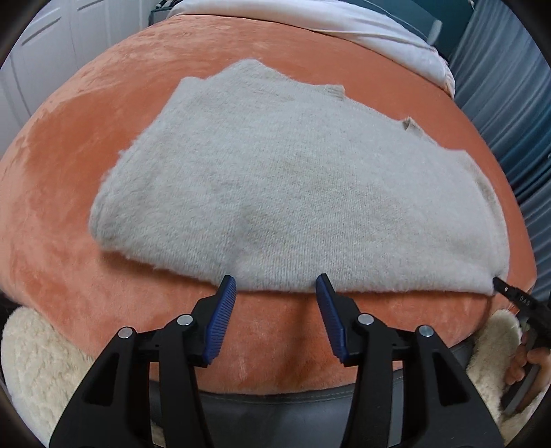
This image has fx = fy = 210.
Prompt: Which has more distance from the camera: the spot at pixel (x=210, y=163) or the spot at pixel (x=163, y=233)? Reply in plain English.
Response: It would be the spot at pixel (x=210, y=163).

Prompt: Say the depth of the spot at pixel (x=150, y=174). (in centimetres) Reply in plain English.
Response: About 12.2 centimetres.

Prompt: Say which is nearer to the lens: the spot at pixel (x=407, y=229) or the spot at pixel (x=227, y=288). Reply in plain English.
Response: The nearer one is the spot at pixel (x=227, y=288).

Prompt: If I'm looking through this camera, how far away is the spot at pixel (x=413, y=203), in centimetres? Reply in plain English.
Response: Maybe 16.2 centimetres.

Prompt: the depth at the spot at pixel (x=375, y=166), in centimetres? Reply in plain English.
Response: 17.3 centimetres from the camera.

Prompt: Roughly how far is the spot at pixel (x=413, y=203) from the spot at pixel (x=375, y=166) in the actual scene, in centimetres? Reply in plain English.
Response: Straight line: 4.8 centimetres.

